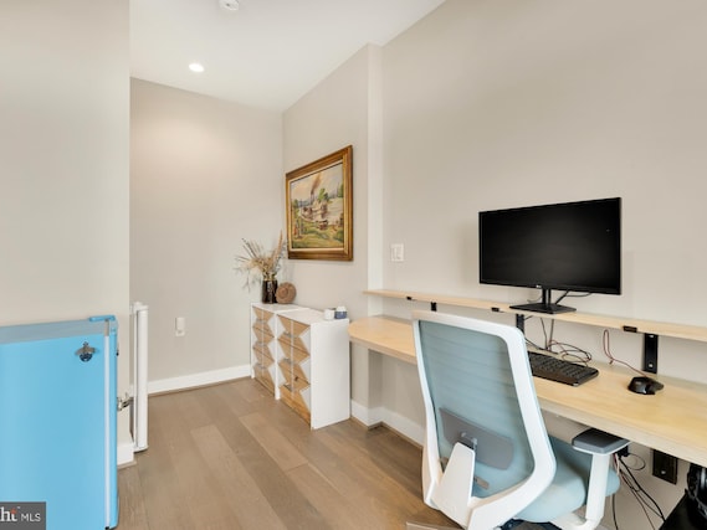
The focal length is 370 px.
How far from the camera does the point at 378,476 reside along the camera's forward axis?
6.76 ft

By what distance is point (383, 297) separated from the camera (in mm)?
2708

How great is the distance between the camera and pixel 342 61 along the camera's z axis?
9.47ft

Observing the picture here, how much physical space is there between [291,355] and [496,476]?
6.64 feet

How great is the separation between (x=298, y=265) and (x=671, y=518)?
3.07 metres

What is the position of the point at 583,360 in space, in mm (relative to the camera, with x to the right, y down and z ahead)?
(1008, 419, 1589)

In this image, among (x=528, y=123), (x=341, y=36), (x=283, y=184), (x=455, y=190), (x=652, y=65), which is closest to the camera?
(x=652, y=65)

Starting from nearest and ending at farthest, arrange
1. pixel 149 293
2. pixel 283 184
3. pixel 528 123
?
pixel 528 123 → pixel 149 293 → pixel 283 184

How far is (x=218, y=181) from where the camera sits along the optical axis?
3.58m

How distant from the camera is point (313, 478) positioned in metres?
2.04

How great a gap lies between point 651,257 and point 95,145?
2749 millimetres

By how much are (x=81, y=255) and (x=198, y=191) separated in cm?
157

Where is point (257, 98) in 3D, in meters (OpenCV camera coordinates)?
(-0.93, -1.62, 3.56)

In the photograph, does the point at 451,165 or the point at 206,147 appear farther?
the point at 206,147

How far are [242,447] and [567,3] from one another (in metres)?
2.99

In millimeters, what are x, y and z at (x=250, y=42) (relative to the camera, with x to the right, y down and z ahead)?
(-739, -1599, 2636)

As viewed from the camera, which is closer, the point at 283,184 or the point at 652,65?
the point at 652,65

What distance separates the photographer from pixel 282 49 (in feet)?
8.88

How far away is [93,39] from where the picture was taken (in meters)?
2.05

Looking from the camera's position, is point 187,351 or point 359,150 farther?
point 187,351

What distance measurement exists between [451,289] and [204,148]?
2.70 metres

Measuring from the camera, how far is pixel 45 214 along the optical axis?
1.95m

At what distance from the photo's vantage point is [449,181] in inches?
86.7
